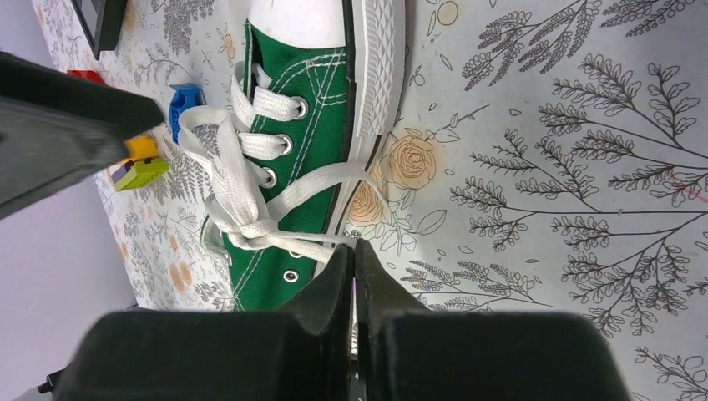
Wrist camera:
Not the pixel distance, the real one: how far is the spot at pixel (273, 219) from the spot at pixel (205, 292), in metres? Close to 0.287 m.
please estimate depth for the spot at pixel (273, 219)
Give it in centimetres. About 16.6 cm from the camera.
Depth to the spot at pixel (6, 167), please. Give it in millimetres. It's 128 mm away.
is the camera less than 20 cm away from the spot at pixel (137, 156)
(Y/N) N
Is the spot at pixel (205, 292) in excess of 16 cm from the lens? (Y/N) Y
